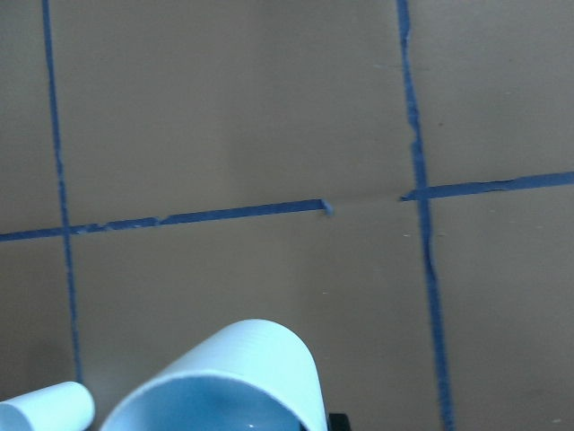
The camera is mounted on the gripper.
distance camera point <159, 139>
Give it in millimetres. 441 millimetres, roughly.
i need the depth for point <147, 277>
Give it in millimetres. Around 447 millimetres.
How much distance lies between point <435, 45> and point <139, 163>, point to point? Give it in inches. Close to 12.4 inches.
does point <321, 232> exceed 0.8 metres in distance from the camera no
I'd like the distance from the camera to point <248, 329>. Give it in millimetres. Roughly 167 millimetres from the viewpoint.
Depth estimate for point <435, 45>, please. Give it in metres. Looks like 0.356 metres.
